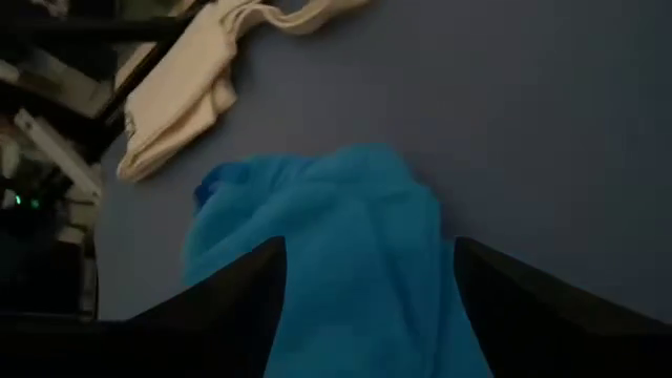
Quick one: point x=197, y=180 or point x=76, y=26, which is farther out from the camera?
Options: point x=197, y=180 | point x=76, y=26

point x=76, y=26

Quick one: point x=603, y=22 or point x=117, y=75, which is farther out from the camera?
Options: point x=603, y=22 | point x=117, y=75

point x=117, y=75

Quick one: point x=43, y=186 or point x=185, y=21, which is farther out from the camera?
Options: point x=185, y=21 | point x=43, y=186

point x=43, y=186

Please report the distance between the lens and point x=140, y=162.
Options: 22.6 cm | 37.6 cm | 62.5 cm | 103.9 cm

37.6 cm

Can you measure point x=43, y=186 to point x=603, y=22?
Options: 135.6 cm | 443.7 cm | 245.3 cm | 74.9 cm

74.9 cm

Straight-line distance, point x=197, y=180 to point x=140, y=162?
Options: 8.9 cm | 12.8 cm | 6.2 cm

8.9 cm

